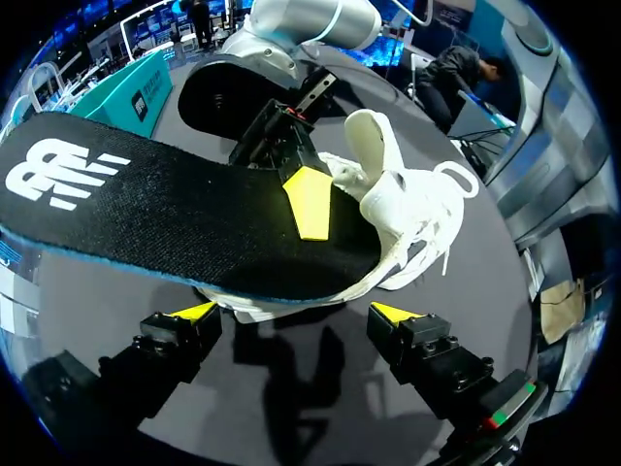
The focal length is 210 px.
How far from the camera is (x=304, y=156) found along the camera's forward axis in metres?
0.113

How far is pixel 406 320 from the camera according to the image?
0.074 meters

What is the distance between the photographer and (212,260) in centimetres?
7.1

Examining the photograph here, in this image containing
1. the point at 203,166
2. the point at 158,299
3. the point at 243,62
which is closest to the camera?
the point at 203,166

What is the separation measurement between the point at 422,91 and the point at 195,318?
1713 millimetres

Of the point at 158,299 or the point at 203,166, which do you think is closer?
the point at 203,166

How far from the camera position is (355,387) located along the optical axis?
15.0cm

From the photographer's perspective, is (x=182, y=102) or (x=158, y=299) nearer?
(x=182, y=102)

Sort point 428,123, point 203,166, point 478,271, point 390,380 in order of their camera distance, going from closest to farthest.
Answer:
point 203,166 < point 390,380 < point 478,271 < point 428,123

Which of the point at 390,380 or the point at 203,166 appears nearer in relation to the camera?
the point at 203,166

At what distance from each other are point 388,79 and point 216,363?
8.311ft

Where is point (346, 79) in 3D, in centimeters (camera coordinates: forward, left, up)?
(41.2, -11.0, 39.4)

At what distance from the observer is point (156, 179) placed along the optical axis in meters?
0.063

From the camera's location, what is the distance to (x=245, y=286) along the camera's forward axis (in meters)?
0.075

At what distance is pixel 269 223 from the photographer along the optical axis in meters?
0.098

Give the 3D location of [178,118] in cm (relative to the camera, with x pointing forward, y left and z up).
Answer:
(31.0, 25.4, 22.9)

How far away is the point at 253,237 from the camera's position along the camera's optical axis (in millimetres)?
89

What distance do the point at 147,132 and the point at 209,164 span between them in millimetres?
349

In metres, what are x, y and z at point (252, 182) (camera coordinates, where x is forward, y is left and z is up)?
(0.103, 0.027, 0.026)

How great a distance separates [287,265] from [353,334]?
0.417 ft

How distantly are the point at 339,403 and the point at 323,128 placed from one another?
363 mm

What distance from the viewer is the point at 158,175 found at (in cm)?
6.3

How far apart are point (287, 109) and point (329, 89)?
3.4cm
